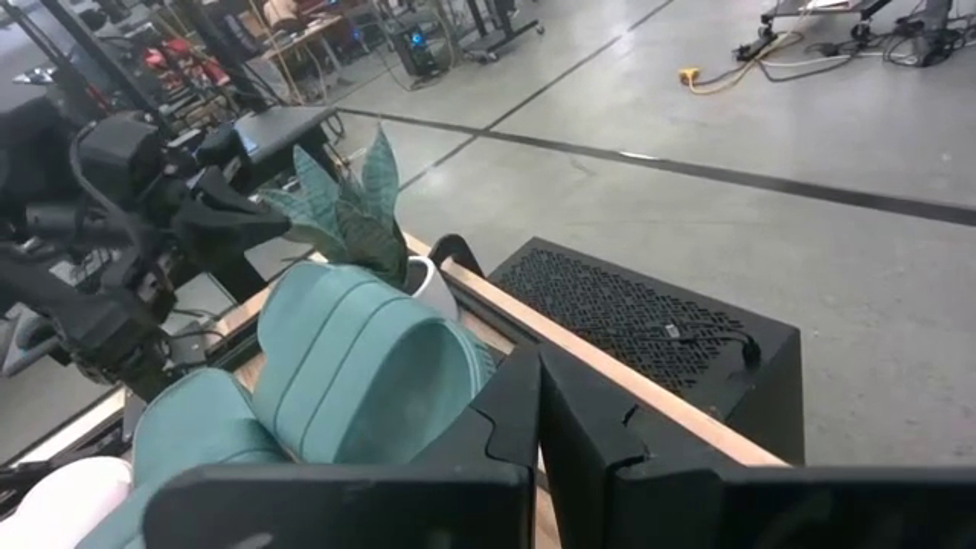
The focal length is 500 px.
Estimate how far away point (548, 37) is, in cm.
434.6
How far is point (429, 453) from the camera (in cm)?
6.1
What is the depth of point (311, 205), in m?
0.511
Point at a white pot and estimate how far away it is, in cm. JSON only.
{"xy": [420, 278], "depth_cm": 57.0}
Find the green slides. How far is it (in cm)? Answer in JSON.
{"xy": [366, 366], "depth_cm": 22.8}
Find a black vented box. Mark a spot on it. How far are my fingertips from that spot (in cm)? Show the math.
Where the fingertips would meet: at (536, 360), depth: about 10.9 cm
Black vented box: at (656, 319), depth: about 82.1 cm
Forward = object depth - fingertip depth = 82.1 - 10.9 = 71.2 cm
Right of the fingertips: about 26.7 cm
Down from the fingertips: about 5.3 cm
Straight-line distance = sqrt(forward^2 + right^2 + down^2) = sqrt(71.2^2 + 26.7^2 + 5.3^2) = 76.2 cm
